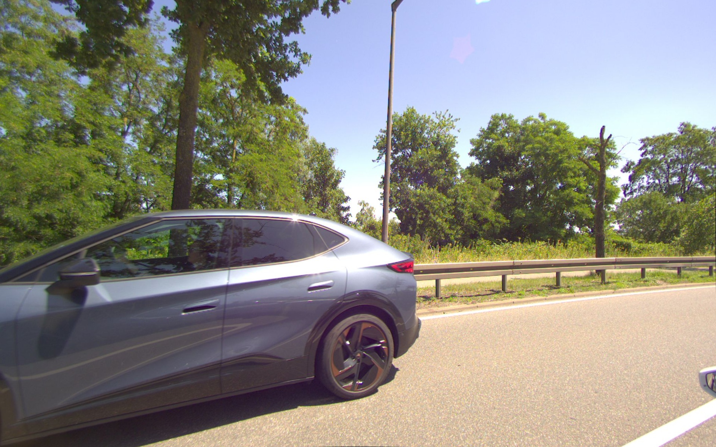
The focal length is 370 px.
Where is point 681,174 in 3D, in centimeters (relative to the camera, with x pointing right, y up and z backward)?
(3426, 534, -3927)

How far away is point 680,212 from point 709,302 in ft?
101

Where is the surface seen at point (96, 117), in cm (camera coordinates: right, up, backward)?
(-1036, 409, -1437)

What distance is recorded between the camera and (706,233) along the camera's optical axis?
1014 inches

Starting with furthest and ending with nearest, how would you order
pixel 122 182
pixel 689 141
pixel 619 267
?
pixel 689 141 > pixel 122 182 > pixel 619 267

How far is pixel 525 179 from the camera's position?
29.8 metres

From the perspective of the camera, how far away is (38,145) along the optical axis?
13118 mm

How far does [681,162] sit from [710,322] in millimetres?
42272

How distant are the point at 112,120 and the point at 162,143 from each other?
2177mm

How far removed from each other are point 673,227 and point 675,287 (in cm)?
2803

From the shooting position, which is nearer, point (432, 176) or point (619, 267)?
point (619, 267)

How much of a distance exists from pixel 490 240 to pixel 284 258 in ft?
83.0

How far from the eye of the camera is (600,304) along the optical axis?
7.16 metres

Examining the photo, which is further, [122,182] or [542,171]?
[542,171]

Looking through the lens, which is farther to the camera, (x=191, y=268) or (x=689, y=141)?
(x=689, y=141)

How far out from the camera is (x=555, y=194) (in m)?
26.6

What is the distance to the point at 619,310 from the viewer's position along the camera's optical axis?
694 cm

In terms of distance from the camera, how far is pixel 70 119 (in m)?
15.2

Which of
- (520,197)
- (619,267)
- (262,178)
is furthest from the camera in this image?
(520,197)

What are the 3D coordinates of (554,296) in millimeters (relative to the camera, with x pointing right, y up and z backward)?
(4194, -1466, -7944)

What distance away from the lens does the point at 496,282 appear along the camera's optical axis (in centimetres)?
940

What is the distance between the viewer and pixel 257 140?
21.0 m

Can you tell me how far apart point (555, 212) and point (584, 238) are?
9.14 ft
